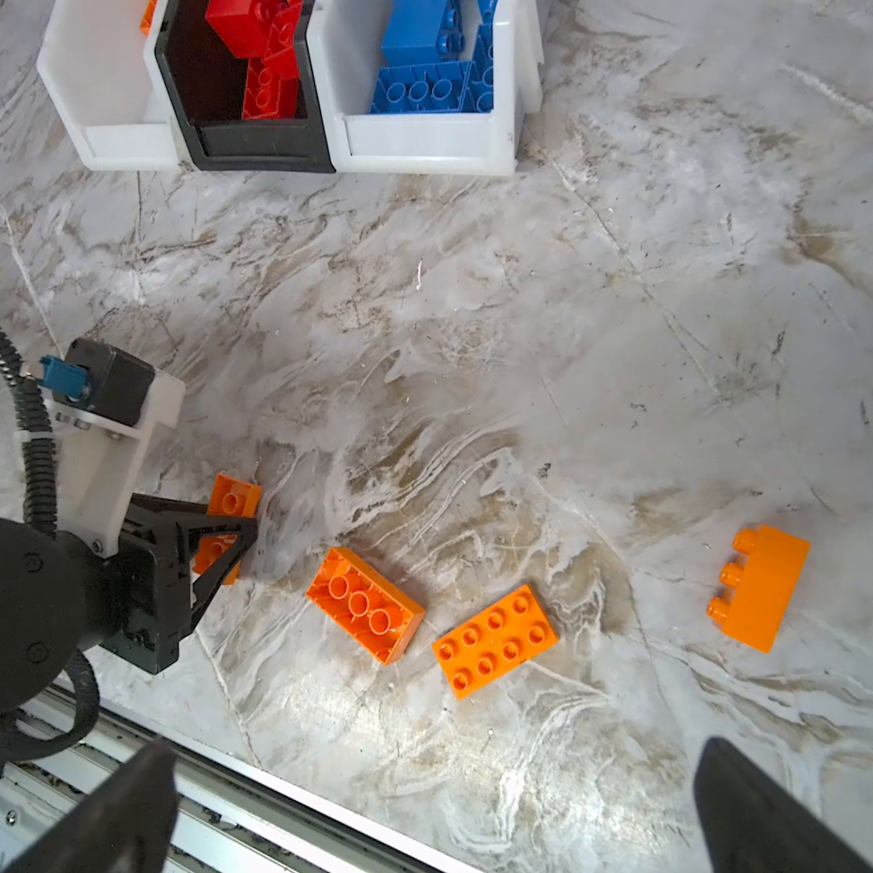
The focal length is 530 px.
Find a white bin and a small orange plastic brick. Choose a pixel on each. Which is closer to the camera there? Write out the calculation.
White bin: pixel (371, 142), depth ≈ 32.1 cm
Small orange plastic brick: pixel (749, 618), depth ≈ 22.5 cm
Depths: 22.5 < 32.1
Answer: small orange plastic brick
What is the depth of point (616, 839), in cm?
25.8
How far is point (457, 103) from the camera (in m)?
0.328
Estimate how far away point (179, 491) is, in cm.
38.6
